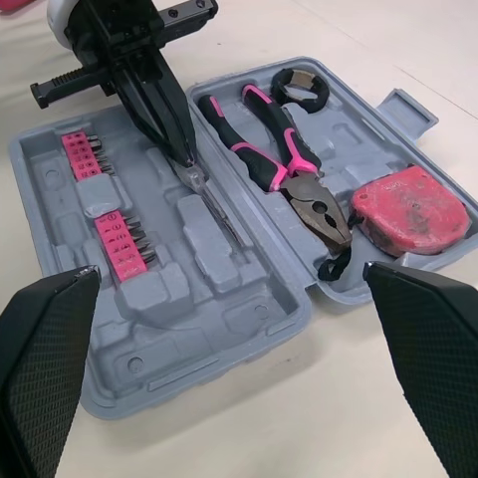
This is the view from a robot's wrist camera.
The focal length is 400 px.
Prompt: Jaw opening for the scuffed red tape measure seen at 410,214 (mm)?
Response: 58 millimetres

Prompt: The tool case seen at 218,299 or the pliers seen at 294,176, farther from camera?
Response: The pliers

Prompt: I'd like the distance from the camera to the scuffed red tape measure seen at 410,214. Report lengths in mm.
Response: 230 millimetres

